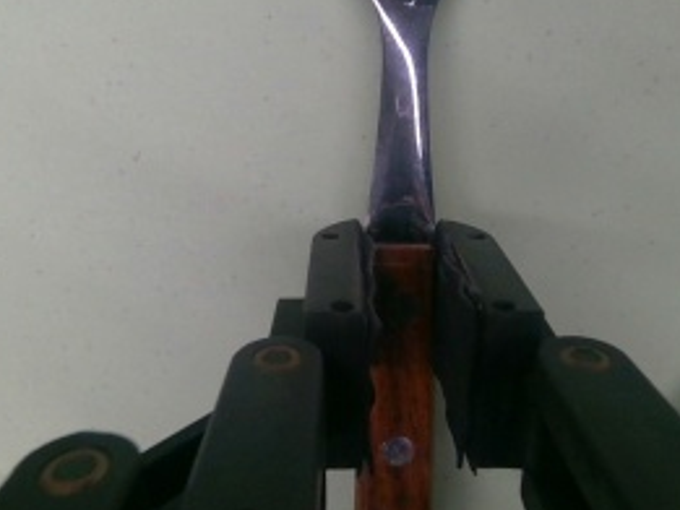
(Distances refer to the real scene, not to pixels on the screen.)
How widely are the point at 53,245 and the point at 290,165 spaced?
5.9 cm

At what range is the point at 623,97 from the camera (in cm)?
10.3

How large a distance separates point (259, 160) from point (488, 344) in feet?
0.215

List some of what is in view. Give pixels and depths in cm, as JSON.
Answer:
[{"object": "riveted wooden handle", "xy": [397, 443], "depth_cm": 9.3}]

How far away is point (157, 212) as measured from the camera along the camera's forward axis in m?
0.124

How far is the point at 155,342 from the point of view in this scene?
13.2 cm

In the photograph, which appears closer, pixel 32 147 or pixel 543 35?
pixel 543 35

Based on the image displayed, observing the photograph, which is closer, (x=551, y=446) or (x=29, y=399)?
(x=551, y=446)

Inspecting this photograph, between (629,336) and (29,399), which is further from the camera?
(29,399)

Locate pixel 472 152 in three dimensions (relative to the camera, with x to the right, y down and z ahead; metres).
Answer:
(0.026, -0.020, 0.110)

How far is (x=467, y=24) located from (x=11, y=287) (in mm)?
117

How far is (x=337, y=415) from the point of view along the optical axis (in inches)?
3.01

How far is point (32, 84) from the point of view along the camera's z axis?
0.122 metres

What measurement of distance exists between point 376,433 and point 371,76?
6.6 centimetres

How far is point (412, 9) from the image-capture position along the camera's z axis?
87 millimetres

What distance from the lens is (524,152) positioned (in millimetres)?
108

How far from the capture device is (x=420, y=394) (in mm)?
92

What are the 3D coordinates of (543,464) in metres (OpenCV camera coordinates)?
(0.025, 0.026, 0.069)
